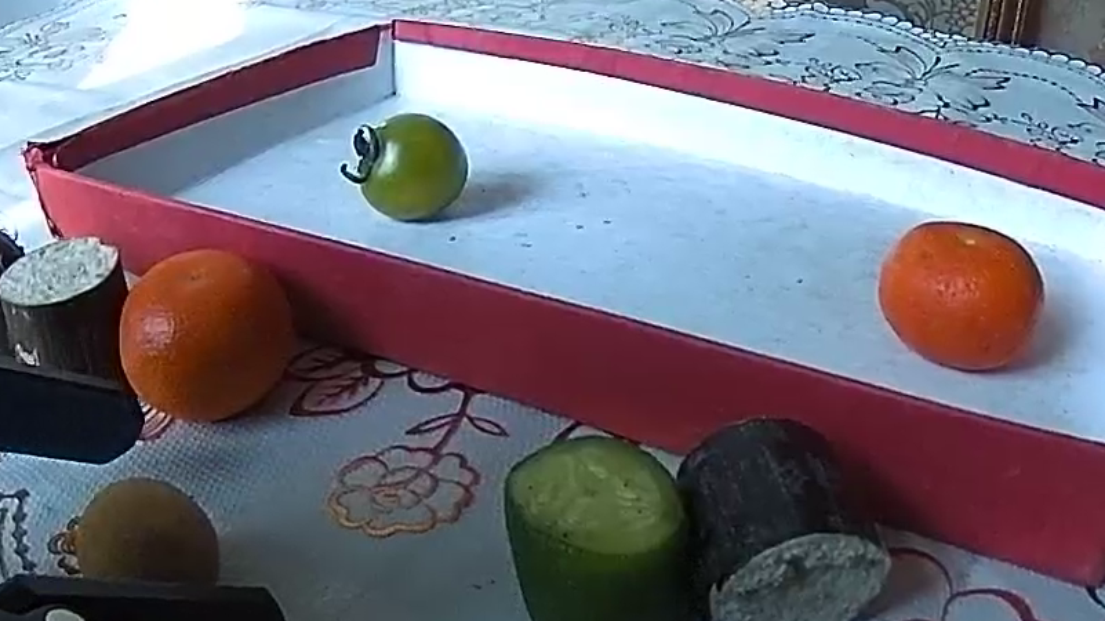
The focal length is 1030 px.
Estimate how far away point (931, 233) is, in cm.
26.2
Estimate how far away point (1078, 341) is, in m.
0.289
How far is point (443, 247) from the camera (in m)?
0.303
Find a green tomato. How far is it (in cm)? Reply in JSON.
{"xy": [409, 169], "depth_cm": 30.0}
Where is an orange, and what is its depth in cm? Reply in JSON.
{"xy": [208, 337], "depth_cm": 21.1}
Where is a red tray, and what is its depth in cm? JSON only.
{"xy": [653, 262], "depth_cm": 30.3}
